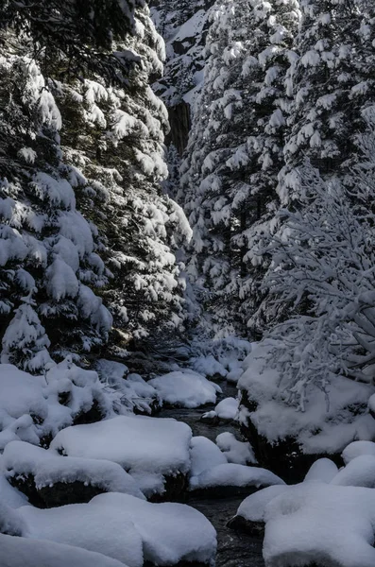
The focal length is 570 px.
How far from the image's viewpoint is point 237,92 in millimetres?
21859

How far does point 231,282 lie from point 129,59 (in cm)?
1753

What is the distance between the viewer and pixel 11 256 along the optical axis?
1091 cm

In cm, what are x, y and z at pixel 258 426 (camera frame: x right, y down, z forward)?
(121, 245, 970)

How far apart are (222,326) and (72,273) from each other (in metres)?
10.6

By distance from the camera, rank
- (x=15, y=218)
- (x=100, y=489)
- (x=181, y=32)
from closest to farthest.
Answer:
(x=100, y=489), (x=15, y=218), (x=181, y=32)

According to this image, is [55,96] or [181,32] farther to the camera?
[181,32]

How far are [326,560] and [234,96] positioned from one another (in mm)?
19135

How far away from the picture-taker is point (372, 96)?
1659 cm

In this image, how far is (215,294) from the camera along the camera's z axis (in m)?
21.8

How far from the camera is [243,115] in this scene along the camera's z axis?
22047 mm

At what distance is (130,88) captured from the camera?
420 cm

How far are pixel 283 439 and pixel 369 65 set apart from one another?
12.2 m

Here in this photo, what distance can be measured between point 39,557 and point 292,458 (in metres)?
6.92

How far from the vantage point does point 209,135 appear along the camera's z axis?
23328 mm

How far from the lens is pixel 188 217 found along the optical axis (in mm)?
24578

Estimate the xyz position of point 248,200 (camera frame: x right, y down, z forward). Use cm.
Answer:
(237, -319, 2186)

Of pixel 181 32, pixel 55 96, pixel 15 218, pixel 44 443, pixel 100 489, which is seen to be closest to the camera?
pixel 100 489

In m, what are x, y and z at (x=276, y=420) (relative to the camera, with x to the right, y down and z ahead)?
(1.51, 2.31, 9.60)

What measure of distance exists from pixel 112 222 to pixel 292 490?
1128 cm

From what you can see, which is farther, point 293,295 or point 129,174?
point 129,174

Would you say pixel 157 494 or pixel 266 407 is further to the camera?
pixel 266 407

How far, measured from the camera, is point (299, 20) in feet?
65.5
